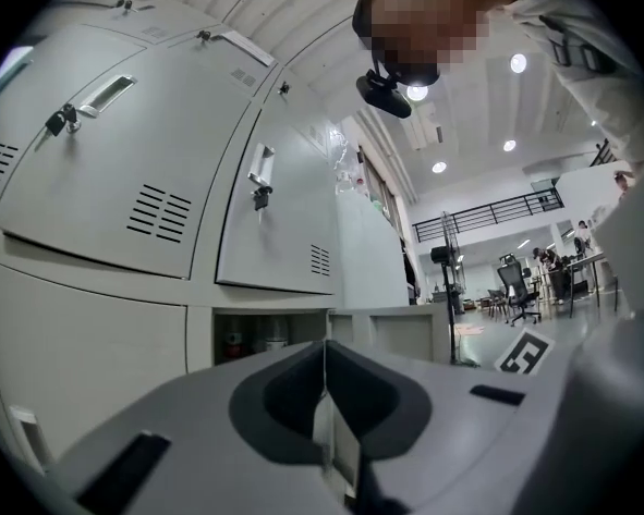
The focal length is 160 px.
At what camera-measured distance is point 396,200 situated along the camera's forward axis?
20.124 ft

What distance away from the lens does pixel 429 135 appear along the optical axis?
3933 millimetres

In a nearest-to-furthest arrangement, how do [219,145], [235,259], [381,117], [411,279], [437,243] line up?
[235,259]
[219,145]
[411,279]
[381,117]
[437,243]

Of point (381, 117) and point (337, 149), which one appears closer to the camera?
point (337, 149)

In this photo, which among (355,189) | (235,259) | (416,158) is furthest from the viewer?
(416,158)

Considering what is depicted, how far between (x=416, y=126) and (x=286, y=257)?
5.991m

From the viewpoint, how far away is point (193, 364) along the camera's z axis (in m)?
0.138

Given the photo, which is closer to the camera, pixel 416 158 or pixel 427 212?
pixel 416 158

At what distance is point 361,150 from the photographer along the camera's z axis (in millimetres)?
4004

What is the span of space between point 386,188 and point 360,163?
402.9 centimetres

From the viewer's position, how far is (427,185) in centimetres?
585.5

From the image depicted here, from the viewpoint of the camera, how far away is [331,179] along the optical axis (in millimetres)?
492

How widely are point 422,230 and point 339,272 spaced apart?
7.213 metres

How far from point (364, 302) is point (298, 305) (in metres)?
0.199

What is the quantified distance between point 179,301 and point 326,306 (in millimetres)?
266

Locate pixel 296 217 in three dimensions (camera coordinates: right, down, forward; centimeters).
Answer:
(-4.9, -8.0, 31.8)

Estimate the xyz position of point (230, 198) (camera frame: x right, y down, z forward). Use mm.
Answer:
(-138, -90, 224)

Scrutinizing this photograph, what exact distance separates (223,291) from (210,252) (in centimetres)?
5.4

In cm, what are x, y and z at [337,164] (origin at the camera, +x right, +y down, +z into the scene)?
(6.0, -36.6, 60.0)

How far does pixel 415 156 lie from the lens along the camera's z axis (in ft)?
15.679

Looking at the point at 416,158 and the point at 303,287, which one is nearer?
the point at 303,287

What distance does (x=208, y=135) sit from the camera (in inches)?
8.05

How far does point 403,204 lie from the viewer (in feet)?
20.179
